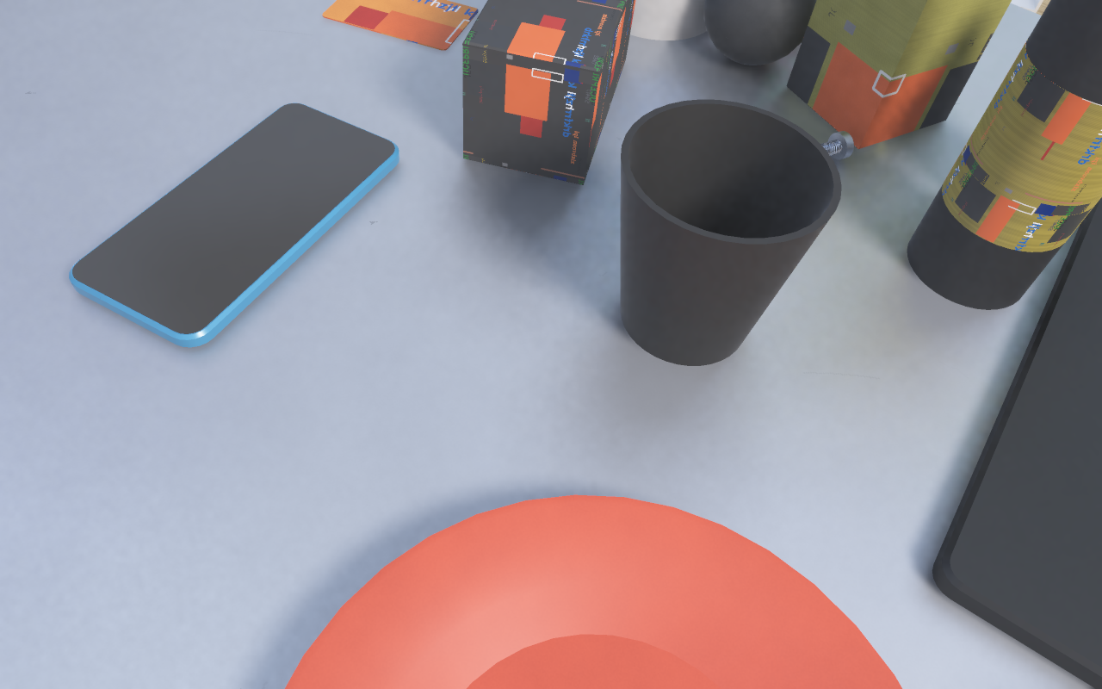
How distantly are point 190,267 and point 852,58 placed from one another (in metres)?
0.36

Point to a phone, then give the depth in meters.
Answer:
(234, 224), 0.382 meters

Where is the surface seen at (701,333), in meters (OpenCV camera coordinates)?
(0.062, -0.004, 0.337)

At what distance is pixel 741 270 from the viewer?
0.30 meters

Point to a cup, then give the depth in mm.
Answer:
(721, 191), 362 mm

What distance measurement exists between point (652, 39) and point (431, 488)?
34.9 centimetres

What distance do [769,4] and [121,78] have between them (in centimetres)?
37.0

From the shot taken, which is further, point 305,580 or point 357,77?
point 357,77

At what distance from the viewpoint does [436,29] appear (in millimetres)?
512

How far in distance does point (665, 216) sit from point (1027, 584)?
0.19 m

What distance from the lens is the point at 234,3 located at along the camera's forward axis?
1.689 feet

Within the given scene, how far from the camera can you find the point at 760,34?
475 millimetres

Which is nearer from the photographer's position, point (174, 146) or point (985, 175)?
point (985, 175)

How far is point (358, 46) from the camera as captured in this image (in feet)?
1.63

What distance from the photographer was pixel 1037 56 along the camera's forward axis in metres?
0.32

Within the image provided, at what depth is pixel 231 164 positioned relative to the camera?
40.8 cm

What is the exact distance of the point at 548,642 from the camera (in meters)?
0.28

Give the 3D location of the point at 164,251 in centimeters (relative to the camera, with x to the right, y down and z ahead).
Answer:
(-17.5, -4.2, 36.8)

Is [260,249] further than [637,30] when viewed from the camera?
No
